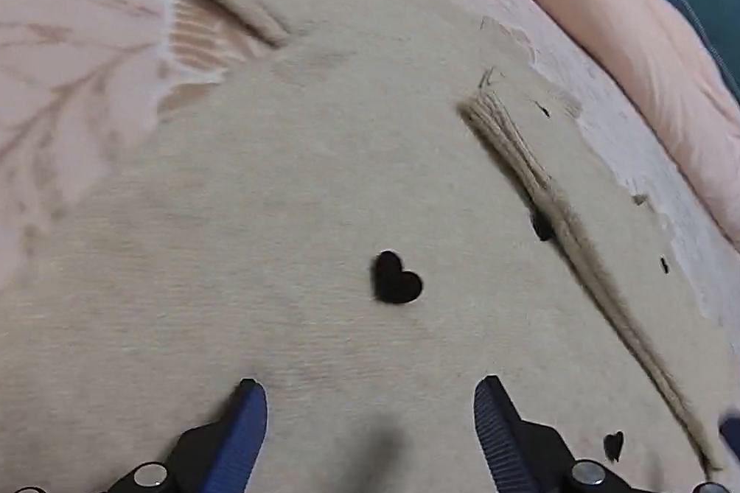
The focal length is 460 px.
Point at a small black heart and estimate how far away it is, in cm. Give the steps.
Pixel: (396, 285)
Edge pixels: (374, 263), (412, 300)
Span in the image = √((412 − 374)² + (300 − 263)²) = 53 px
True span ≈ 1.9 cm
Depth = focal length × true span / span in the image = 460 × 1.9 / 53 = 16.5 cm
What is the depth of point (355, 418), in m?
0.134
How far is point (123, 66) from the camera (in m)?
0.130
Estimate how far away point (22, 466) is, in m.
0.072
